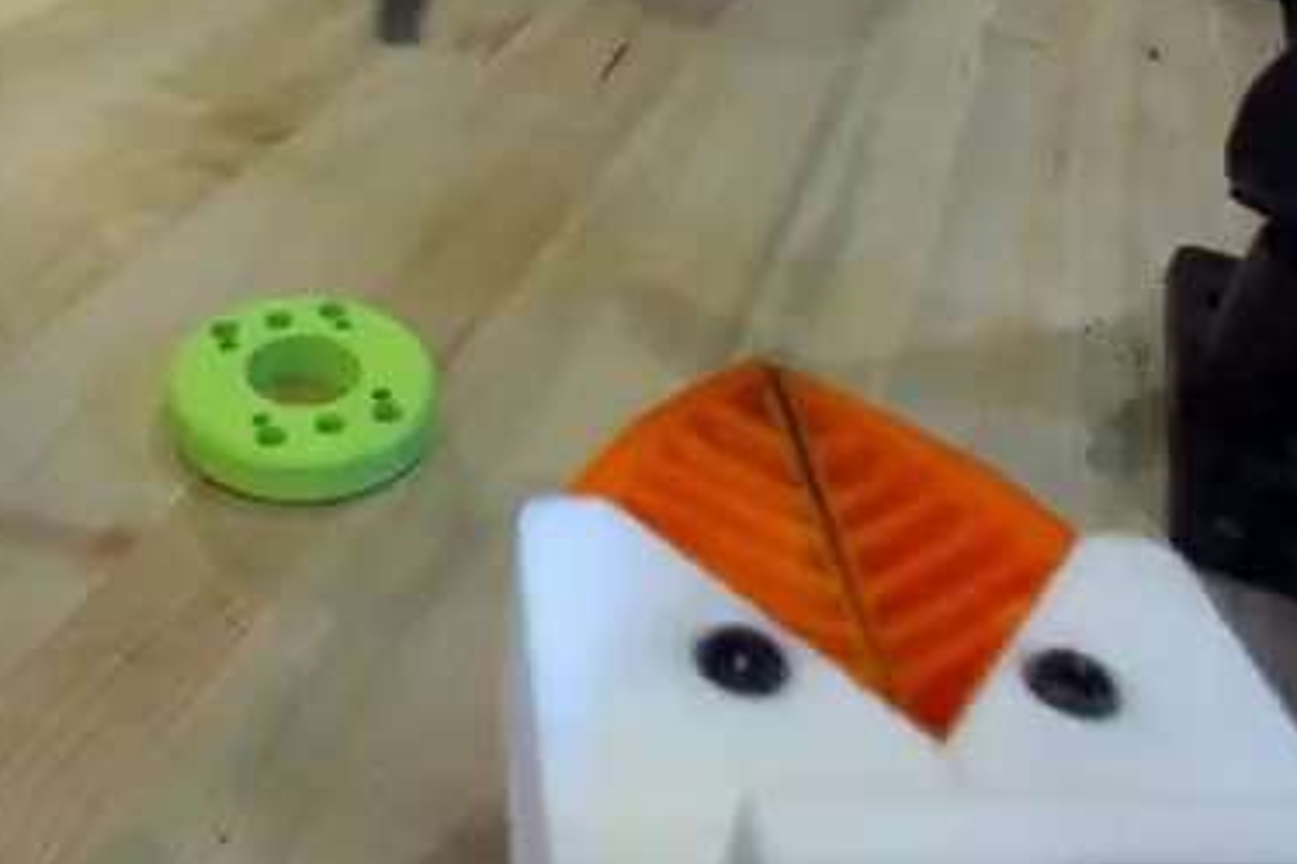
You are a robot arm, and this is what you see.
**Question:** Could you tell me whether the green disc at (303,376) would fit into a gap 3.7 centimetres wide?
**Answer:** No

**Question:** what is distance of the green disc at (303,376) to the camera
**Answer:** About 43.4 centimetres

